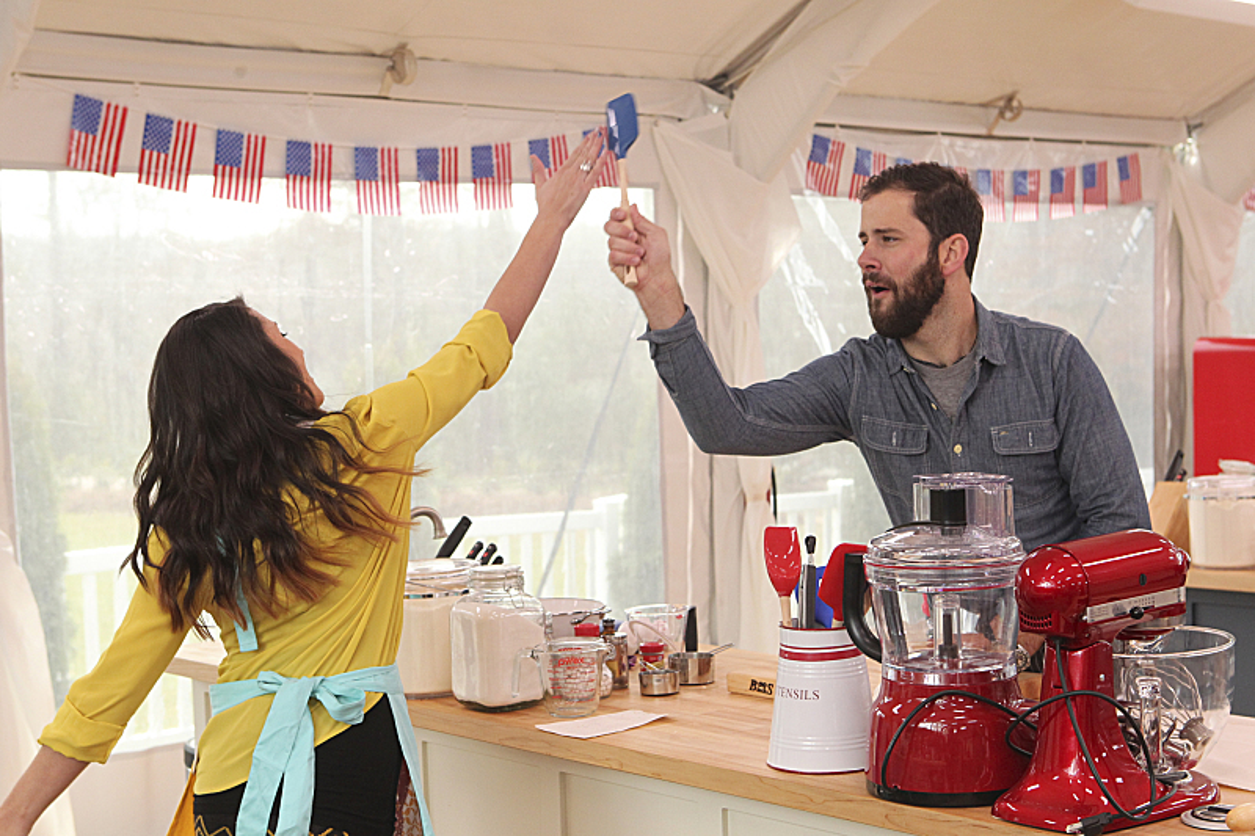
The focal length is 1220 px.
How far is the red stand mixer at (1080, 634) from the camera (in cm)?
149.1
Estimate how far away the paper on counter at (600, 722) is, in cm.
207.4
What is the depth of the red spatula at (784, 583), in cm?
183.9
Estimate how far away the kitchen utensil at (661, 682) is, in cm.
228.7
